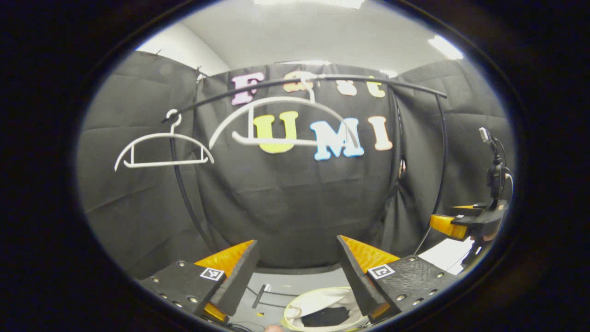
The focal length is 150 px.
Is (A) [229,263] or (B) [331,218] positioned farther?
(B) [331,218]

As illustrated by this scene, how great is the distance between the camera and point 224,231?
702mm

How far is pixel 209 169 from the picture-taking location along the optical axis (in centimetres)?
66.6

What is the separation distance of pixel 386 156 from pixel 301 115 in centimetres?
53.8

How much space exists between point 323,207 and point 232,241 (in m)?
0.575

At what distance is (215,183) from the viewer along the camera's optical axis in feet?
2.212

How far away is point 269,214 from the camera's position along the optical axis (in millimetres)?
695

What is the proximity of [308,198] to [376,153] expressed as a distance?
18.05 inches

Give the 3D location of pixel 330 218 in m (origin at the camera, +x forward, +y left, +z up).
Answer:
(0.725, -0.193, -0.306)

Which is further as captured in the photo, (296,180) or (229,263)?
(296,180)

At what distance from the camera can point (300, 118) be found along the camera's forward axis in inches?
27.11

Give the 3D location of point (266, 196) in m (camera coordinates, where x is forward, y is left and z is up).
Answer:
(0.687, 0.134, -0.153)

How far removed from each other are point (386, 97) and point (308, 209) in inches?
35.17

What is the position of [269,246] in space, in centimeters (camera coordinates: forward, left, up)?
(71.6, 13.7, -50.5)

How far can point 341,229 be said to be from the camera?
0.739 metres

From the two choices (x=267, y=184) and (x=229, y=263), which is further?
(x=267, y=184)

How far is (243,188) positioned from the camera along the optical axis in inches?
26.77

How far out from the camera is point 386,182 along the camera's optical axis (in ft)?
2.412

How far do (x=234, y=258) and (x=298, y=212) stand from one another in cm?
63.2

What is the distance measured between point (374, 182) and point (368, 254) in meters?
0.735

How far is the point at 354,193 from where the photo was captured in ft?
2.370
